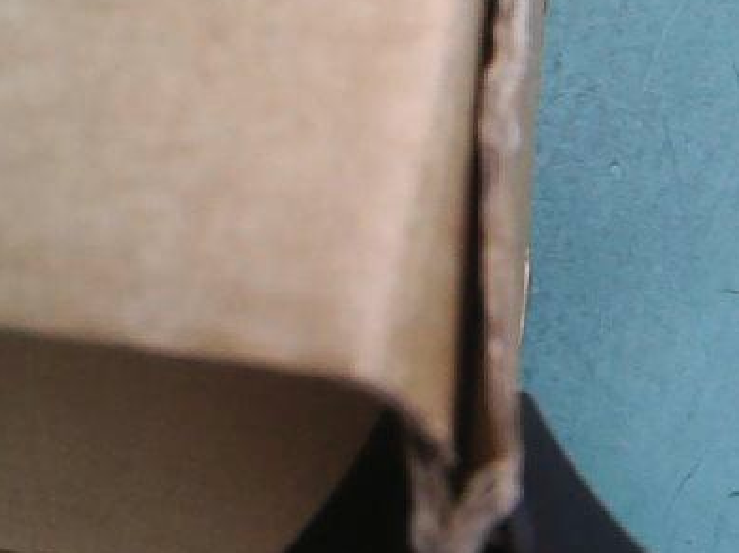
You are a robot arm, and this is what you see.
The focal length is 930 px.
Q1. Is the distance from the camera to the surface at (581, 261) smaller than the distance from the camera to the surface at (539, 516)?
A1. no

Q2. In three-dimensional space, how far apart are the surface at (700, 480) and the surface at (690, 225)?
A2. 2.8 inches

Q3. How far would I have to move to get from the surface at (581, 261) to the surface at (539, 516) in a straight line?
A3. 7.3 inches

